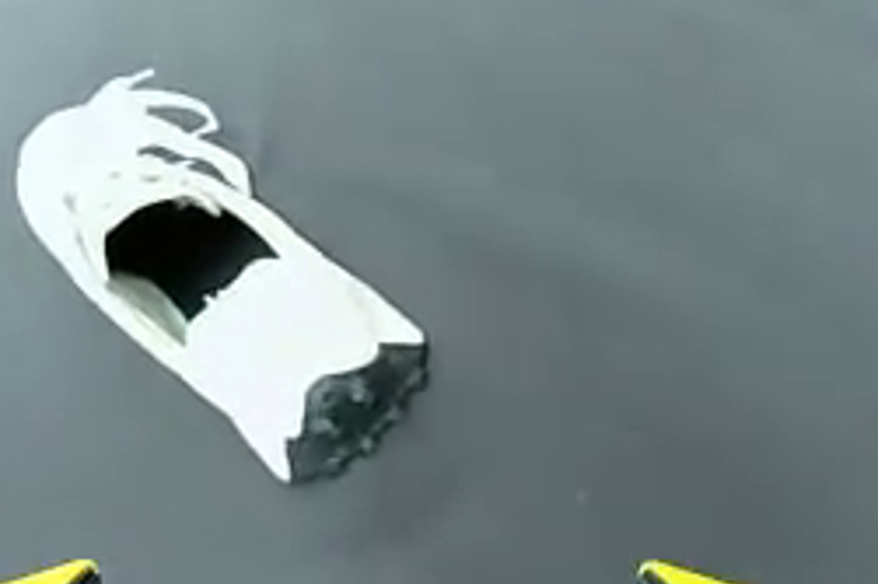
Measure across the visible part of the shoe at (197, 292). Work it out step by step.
Real span ≈ 8.0 cm
Endpoints: (142, 345), (279, 215)
Span in the image = √((279 - 142)² + (345 - 215)²) = 189 px
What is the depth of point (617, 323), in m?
0.314
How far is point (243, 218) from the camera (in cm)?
31.6
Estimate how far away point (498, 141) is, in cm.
36.9
